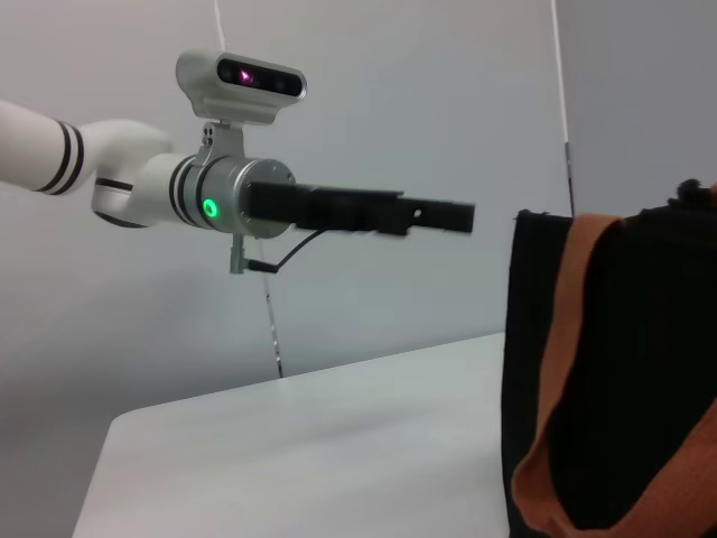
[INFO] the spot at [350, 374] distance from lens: 79.2 centimeters
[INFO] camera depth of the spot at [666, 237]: 27.4 centimeters
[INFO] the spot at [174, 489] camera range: 56.4 centimeters
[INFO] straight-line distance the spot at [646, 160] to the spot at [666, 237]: 50.3 centimeters
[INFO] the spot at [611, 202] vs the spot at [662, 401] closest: the spot at [662, 401]
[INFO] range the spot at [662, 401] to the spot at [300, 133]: 59.5 centimeters
